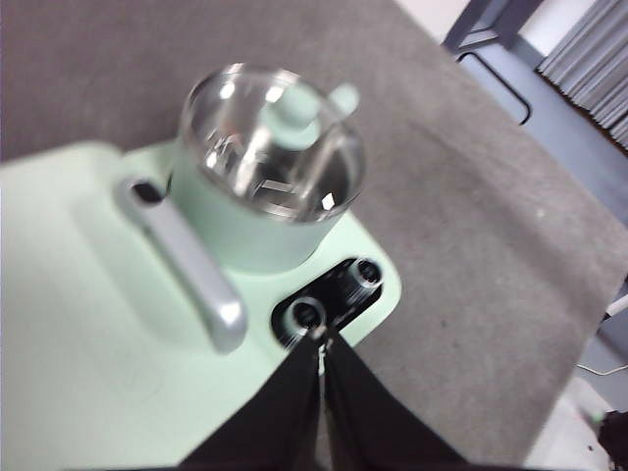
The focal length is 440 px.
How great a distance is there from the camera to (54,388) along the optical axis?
0.26 metres

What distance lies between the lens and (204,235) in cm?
36.4

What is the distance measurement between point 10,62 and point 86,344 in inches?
14.87

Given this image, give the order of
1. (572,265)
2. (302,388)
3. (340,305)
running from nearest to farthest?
1. (302,388)
2. (340,305)
3. (572,265)

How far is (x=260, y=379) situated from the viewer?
0.31 metres

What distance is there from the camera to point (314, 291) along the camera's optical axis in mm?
403

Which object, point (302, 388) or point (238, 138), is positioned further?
point (238, 138)

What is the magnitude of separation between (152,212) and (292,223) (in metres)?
0.10

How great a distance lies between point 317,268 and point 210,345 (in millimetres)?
143

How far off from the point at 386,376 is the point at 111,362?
0.27 m

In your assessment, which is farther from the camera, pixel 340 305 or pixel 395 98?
pixel 395 98

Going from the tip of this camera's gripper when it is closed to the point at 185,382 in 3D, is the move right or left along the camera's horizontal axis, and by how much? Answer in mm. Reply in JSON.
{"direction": "left", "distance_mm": 89}

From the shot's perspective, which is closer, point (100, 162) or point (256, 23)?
point (100, 162)

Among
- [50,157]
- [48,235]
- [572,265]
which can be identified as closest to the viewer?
[48,235]

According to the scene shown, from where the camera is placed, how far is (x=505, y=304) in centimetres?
58.3

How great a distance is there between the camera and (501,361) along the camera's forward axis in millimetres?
528

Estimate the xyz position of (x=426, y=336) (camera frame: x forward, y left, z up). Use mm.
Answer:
(504, -118, -113)

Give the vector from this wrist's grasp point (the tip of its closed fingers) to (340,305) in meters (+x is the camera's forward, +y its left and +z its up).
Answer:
(0.284, -0.016, -0.034)

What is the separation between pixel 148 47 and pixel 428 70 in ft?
1.67

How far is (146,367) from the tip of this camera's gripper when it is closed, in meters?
0.21

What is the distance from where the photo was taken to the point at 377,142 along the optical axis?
0.66 meters

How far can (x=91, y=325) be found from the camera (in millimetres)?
287

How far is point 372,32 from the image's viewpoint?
83.8 centimetres

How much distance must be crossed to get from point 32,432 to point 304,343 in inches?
8.77

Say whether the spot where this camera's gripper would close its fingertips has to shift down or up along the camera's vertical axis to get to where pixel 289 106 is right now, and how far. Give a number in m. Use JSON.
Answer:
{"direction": "up", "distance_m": 0.127}

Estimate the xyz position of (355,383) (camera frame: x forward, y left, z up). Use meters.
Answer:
(0.090, -0.007, -0.030)

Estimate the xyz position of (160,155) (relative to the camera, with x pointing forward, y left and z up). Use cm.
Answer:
(41.9, 15.1, 7.5)
